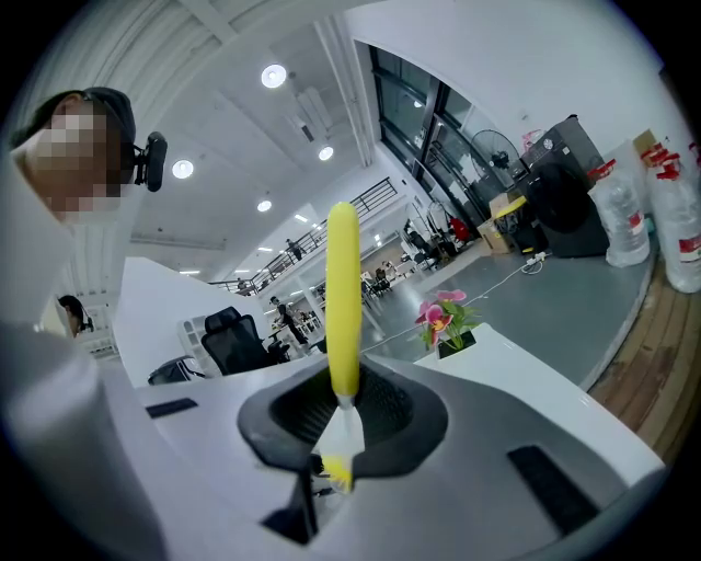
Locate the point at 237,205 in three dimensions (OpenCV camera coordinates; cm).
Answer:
(-350.3, -214.9, 436.1)

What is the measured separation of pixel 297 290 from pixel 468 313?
6.333 m

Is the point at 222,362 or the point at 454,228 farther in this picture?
the point at 454,228

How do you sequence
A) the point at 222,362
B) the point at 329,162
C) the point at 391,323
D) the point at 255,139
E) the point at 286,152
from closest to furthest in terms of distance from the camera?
the point at 222,362, the point at 391,323, the point at 255,139, the point at 286,152, the point at 329,162

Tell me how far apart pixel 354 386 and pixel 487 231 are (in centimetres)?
277.0

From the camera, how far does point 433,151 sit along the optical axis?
9.849 ft

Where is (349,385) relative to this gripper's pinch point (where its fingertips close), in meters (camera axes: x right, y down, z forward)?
(0.007, 0.009, -0.025)

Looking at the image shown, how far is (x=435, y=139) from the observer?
106.34 inches

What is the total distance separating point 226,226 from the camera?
184.04 inches

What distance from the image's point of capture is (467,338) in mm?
222

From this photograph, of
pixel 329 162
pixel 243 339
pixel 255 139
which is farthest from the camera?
pixel 329 162

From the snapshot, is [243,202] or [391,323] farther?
[243,202]

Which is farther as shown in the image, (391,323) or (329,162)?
(329,162)

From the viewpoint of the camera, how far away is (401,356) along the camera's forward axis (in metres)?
1.367

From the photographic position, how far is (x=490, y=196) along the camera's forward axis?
2.323m

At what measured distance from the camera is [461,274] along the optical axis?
7.661 ft

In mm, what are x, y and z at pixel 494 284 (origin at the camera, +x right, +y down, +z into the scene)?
(1498, 104, 1382)

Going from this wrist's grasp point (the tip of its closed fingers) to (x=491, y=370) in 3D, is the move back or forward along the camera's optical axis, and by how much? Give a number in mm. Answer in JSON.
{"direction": "forward", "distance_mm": 83}

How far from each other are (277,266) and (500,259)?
661.8 cm

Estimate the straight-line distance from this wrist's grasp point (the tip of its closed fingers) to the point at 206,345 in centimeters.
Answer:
168.0

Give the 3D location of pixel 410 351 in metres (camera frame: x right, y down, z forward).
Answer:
(0.551, 0.698, 1.369)

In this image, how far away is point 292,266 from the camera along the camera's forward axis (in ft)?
20.031

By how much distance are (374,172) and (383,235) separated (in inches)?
97.96

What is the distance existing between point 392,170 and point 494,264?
4.736 metres

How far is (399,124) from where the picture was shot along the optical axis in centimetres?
335.5

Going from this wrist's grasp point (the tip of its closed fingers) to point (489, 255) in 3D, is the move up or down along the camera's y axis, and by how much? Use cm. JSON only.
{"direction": "up", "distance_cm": 34.3}

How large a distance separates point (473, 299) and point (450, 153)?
305.4 centimetres
